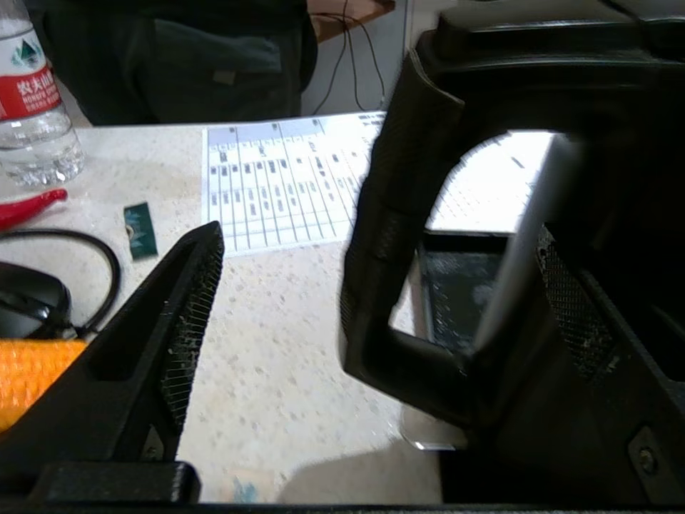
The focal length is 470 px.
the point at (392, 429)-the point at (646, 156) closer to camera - the point at (646, 156)
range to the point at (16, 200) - 39 cm
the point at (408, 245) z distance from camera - 13 cm
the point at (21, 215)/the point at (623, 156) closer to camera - the point at (623, 156)
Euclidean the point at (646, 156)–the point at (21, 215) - 40 cm
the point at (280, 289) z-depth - 31 cm
